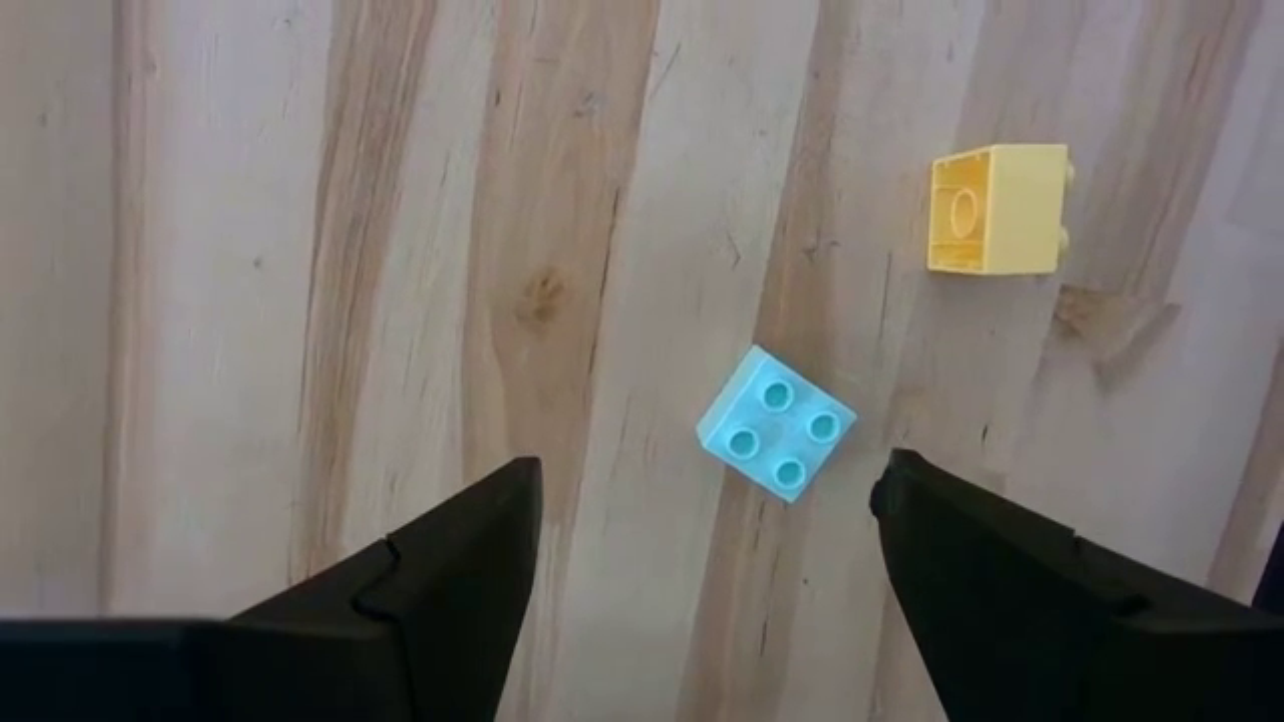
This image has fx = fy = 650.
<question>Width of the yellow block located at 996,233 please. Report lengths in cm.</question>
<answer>3.3</answer>
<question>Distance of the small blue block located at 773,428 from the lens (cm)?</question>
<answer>17.8</answer>
